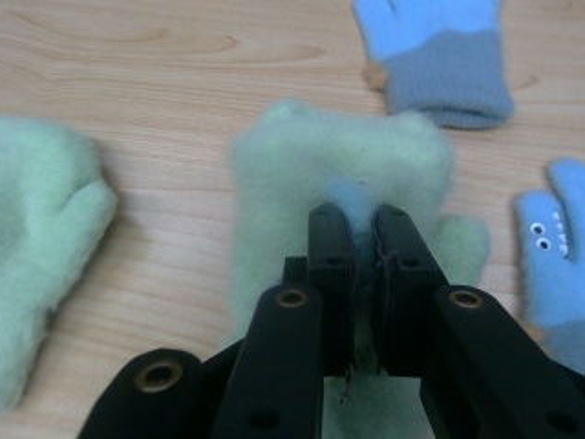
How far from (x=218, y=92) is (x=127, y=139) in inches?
2.04

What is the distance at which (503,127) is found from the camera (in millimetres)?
192

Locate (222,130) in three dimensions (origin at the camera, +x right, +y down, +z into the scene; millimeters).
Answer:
(-35, -44, 200)

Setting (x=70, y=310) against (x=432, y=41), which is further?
(x=432, y=41)

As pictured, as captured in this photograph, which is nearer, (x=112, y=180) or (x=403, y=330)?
(x=403, y=330)

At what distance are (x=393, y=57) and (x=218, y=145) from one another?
10.1cm

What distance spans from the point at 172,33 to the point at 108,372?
0.599 feet

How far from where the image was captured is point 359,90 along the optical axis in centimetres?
20.7

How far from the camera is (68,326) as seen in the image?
0.530 ft

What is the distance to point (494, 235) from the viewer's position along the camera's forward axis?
167 millimetres

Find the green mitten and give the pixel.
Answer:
(340, 160)

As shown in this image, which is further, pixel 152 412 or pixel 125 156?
pixel 125 156

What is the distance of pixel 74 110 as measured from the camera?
0.21 meters

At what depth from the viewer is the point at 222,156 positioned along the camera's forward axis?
0.631 feet

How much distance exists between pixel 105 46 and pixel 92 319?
0.511 ft

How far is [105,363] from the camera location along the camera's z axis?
0.15 meters

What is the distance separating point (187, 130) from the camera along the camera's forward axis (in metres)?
0.20

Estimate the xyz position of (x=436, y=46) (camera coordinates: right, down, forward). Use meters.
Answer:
(0.074, -0.089, 0.199)
